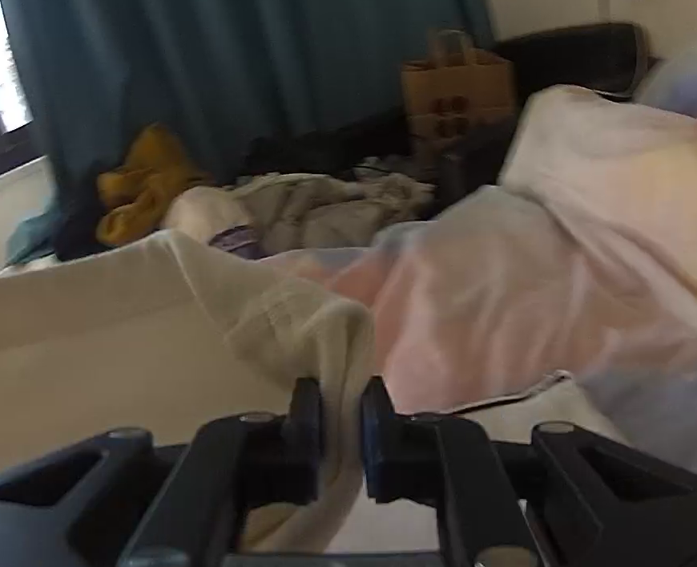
please estimate depth for the spot at pixel (x=278, y=240)
Round it. Use a full sentence. Answer: Along the camera's viewing axis, the spot at pixel (x=278, y=240) is 1.15 m out.
From this vantage point, how far off is the spot at pixel (x=426, y=100)? Round it. Use a full sentence. Answer: The camera's distance to the spot at pixel (x=426, y=100) comes out to 1.58 m.
The spot at pixel (x=296, y=244) or the spot at pixel (x=606, y=377), which one's closer? Use a full sentence. Answer: Between the spot at pixel (x=606, y=377) and the spot at pixel (x=296, y=244), the lens is nearest to the spot at pixel (x=606, y=377).
Say the depth of the spot at pixel (x=614, y=387). Round it. Use a full sentence. Answer: The z-distance from the camera to the spot at pixel (x=614, y=387) is 0.38 m.
I'd like the distance from the camera to the spot at pixel (x=78, y=123). Round it. Use a full sentence. Answer: From the lens, the spot at pixel (x=78, y=123) is about 1.34 m away.
